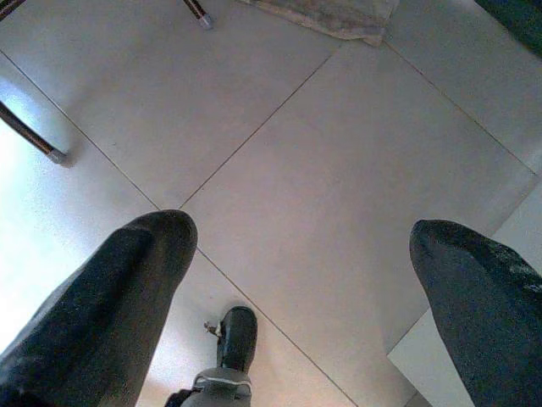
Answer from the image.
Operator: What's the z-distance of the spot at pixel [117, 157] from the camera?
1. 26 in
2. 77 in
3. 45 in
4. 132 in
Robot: 1.
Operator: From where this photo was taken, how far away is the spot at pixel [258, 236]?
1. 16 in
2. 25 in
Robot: 2.
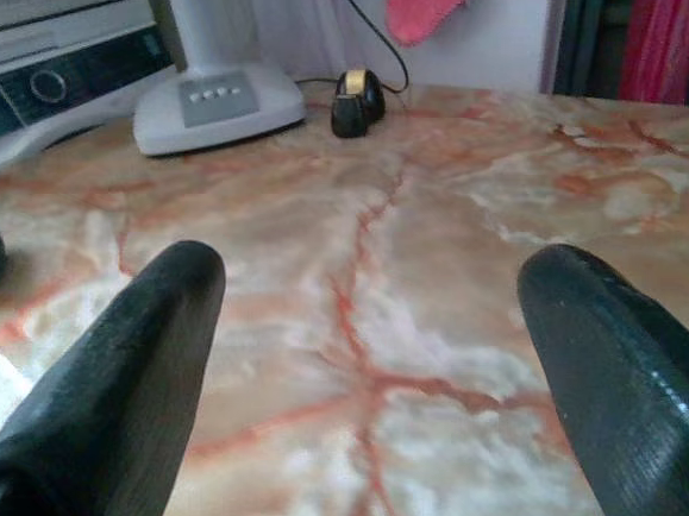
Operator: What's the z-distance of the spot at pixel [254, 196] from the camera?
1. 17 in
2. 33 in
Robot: 1.
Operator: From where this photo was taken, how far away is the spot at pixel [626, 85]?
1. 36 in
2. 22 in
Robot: 2.
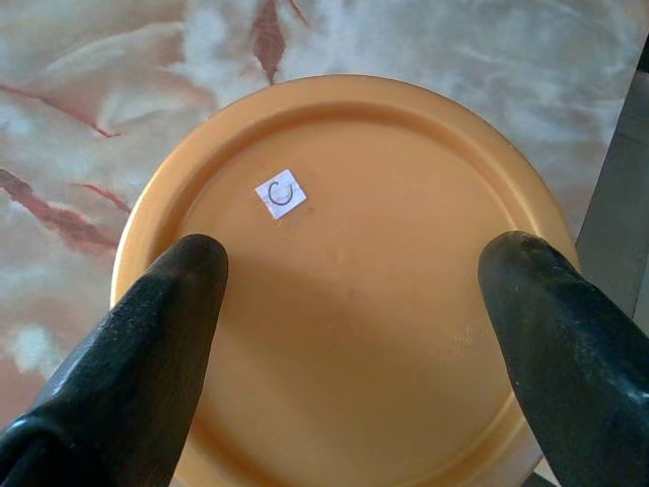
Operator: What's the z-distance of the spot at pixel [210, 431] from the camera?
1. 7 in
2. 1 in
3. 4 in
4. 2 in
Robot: 3.
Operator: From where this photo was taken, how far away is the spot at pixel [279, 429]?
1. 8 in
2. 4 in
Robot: 2.
